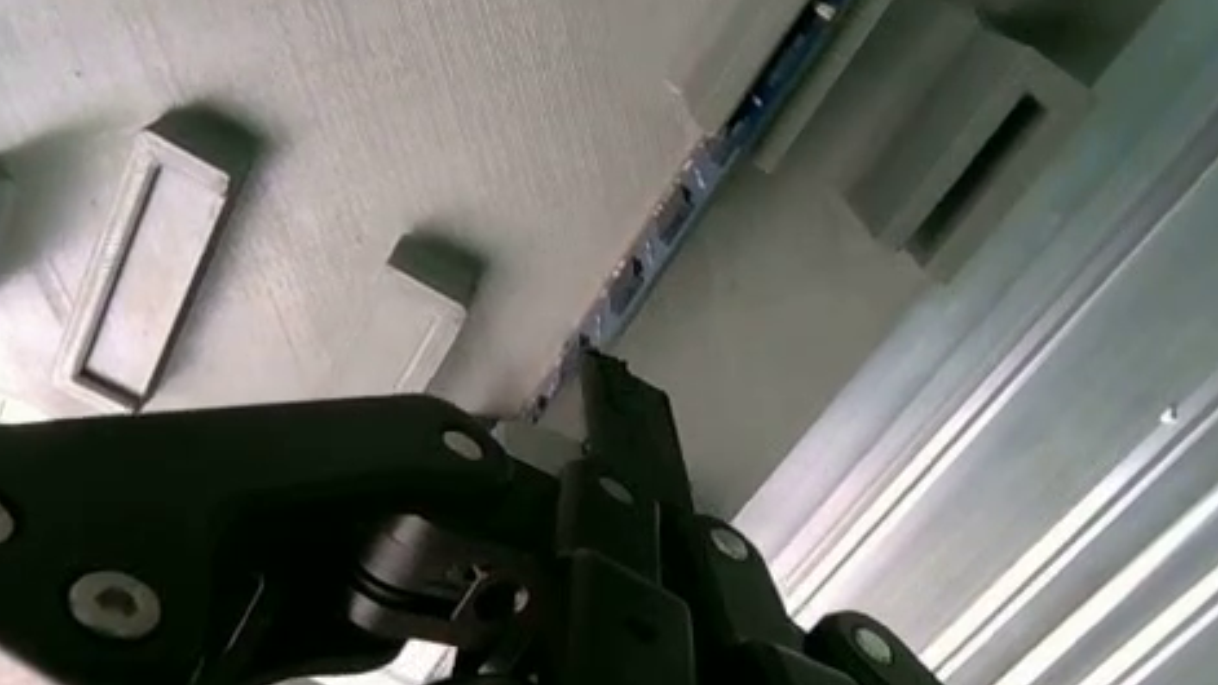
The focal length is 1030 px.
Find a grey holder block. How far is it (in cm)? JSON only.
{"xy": [190, 164], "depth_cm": 17.6}
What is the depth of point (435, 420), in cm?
11.9
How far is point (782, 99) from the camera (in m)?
0.153
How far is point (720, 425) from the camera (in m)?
0.211
